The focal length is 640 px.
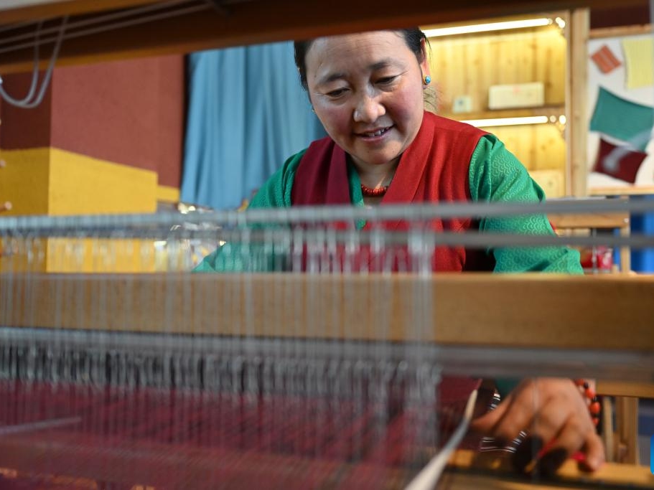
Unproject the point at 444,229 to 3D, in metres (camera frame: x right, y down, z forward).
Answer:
(0.18, -0.02, 0.97)

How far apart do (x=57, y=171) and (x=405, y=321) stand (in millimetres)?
2220

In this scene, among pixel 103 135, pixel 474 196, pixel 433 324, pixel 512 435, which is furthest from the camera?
pixel 103 135

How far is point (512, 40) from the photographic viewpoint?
3.23m

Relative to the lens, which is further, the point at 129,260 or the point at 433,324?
the point at 129,260

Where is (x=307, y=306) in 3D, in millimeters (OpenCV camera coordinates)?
(-16, 52, 536)

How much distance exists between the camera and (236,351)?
0.55m

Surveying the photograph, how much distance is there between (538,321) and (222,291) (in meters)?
0.26

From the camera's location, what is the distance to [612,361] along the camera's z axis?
1.49ft

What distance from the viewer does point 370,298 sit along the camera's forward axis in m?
0.52

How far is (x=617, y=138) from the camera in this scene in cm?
310

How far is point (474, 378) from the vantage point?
67cm

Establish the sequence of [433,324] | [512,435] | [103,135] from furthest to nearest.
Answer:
[103,135] → [512,435] → [433,324]

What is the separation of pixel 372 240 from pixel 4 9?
39 centimetres

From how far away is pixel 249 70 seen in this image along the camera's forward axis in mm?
3457

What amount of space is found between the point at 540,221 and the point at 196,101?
108 inches

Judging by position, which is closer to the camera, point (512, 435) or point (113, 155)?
point (512, 435)

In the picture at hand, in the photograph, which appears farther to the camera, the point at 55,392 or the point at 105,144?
the point at 105,144

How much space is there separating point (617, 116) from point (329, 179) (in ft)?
8.27

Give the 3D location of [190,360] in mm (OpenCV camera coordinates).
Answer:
(-132, 112, 620)

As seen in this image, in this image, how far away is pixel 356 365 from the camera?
1.70 ft

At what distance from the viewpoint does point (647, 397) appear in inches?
40.2

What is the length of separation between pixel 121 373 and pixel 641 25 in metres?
3.19
